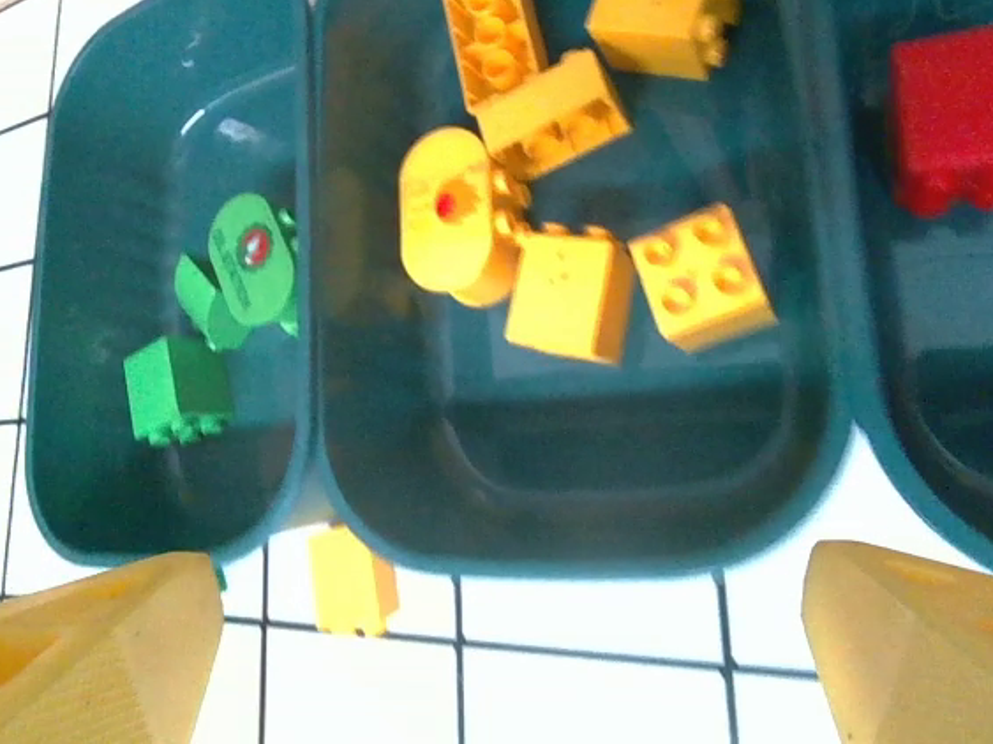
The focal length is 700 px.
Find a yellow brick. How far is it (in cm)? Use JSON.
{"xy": [697, 275], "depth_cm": 20.7}
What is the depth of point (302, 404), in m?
0.229
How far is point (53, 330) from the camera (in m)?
0.315
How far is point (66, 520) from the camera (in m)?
0.290
